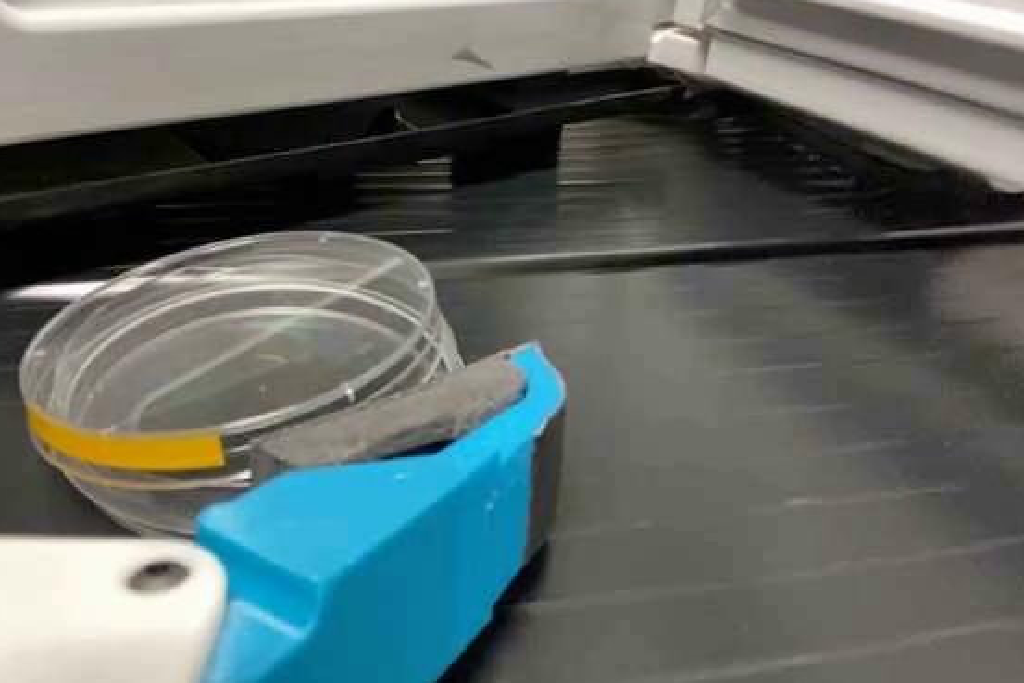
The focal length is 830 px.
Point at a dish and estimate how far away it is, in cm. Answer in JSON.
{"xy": [243, 354], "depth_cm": 21.6}
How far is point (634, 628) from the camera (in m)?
0.152
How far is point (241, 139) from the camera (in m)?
0.296
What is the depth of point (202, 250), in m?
0.240
